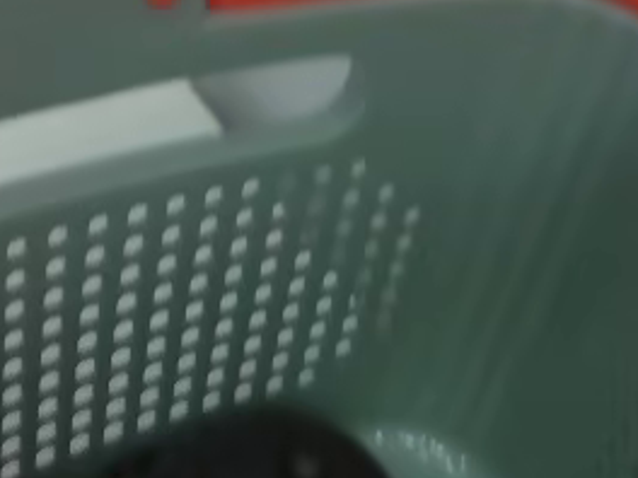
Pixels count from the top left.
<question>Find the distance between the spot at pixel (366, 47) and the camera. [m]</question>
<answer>Approximately 0.350m</answer>
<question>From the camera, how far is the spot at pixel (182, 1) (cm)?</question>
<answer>Approximately 31.7cm</answer>
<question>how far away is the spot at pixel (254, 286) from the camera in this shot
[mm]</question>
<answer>Approximately 394mm</answer>
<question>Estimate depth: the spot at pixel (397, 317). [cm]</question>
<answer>Approximately 43.3cm</answer>
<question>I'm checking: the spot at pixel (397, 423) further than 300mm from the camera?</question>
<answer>Yep</answer>
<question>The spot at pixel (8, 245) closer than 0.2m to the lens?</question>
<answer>Nope</answer>
